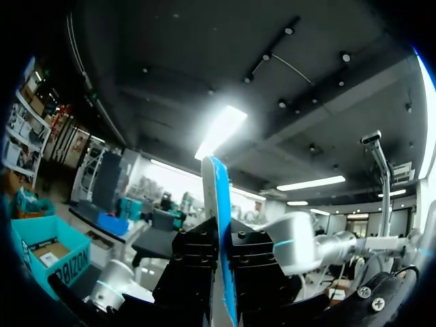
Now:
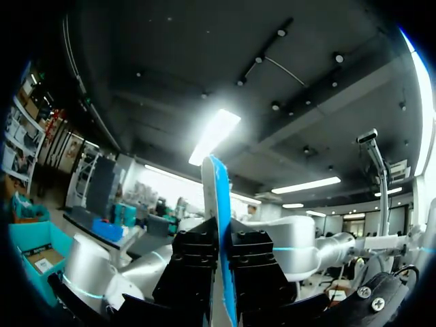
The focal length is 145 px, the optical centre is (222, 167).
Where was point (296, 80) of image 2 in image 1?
[303, 78]
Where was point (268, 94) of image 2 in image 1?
[274, 91]
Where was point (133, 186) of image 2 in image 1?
[139, 180]
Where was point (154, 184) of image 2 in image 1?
[159, 179]
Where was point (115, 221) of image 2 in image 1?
[121, 215]
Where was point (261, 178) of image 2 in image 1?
[267, 175]
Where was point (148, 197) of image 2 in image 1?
[153, 192]
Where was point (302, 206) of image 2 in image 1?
[307, 203]
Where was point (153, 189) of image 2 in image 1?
[159, 184]
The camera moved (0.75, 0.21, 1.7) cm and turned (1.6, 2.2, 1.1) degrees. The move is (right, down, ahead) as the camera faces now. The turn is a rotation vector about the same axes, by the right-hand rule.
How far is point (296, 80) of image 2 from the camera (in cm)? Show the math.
In image 1: (303, 78)
Lens distortion: too large to triangulate
Estimated depth ≈ 158.0 cm
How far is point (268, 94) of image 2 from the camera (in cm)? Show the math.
In image 1: (274, 91)
Lens distortion: too large to triangulate
Estimated depth ≈ 200.7 cm
